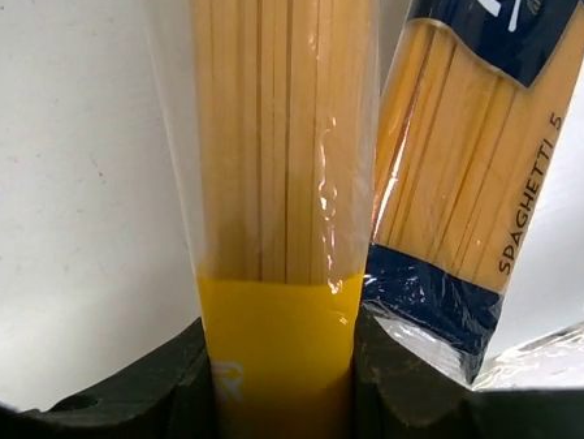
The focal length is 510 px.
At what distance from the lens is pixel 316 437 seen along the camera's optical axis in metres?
0.094

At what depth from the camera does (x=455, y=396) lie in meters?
0.072

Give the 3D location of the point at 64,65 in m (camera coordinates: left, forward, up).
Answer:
(0.084, 0.194, 0.057)

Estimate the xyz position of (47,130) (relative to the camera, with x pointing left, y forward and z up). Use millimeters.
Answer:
(93, 197, 33)

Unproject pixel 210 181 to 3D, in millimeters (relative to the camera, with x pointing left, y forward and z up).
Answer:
(14, 88, 6)

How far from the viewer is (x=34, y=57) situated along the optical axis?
0.628 feet

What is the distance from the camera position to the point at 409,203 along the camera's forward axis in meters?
0.167

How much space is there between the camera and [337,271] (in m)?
0.091

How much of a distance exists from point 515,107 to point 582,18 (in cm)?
3.6

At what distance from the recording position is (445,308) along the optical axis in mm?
174

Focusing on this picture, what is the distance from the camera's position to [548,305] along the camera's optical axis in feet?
0.814

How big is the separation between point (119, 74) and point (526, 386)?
0.792ft

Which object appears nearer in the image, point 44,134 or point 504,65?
point 504,65

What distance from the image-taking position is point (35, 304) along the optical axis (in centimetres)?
20.9

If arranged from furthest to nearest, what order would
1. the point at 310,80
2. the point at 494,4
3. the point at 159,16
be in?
the point at 159,16 > the point at 494,4 > the point at 310,80

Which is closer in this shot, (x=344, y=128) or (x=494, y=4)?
(x=344, y=128)

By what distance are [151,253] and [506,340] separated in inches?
6.94

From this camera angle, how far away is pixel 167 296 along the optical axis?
8.55 inches

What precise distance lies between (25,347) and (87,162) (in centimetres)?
8.2

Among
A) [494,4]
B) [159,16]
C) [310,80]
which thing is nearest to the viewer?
[310,80]

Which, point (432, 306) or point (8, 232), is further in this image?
point (8, 232)

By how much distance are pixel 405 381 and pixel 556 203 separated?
0.192m

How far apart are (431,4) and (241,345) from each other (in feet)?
0.399
